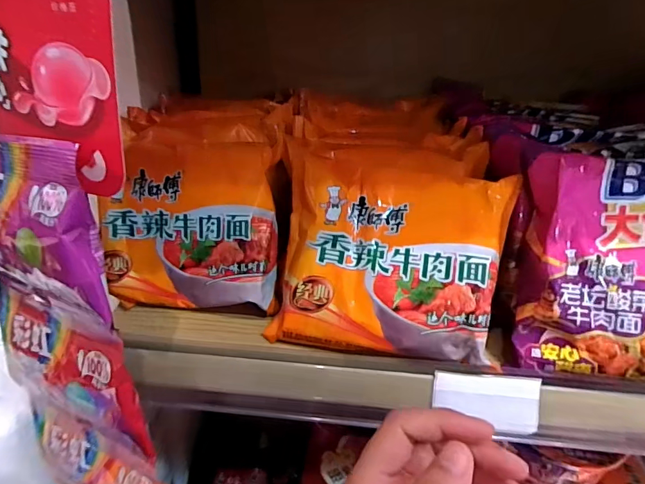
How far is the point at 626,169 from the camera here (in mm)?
308

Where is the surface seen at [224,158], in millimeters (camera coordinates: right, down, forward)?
(-79, -66, 340)

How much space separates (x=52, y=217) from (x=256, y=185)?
0.154 metres

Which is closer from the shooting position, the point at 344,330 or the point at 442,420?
the point at 442,420

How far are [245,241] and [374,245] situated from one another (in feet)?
0.329

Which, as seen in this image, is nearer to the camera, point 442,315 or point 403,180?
point 442,315

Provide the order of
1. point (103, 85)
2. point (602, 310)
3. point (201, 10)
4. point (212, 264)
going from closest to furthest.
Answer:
point (103, 85) < point (602, 310) < point (212, 264) < point (201, 10)

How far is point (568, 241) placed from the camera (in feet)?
0.985

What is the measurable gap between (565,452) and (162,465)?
0.521m

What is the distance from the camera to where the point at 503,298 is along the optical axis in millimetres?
352

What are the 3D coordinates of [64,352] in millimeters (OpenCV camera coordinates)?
(-171, 73, 272)

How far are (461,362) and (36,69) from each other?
1.026 ft

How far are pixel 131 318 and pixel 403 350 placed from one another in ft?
0.736

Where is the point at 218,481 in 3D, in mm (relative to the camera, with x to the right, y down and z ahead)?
(-175, 401, 708)

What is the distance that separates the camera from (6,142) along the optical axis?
0.225 meters

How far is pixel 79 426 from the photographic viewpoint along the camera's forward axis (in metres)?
0.319

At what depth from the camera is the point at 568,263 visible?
0.300 m

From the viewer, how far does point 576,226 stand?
11.81 inches

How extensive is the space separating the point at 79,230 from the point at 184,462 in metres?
0.619

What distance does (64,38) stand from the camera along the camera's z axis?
18.8 centimetres

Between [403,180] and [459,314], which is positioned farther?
[403,180]

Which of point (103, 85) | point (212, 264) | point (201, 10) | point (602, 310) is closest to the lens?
point (103, 85)

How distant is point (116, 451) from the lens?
300 millimetres
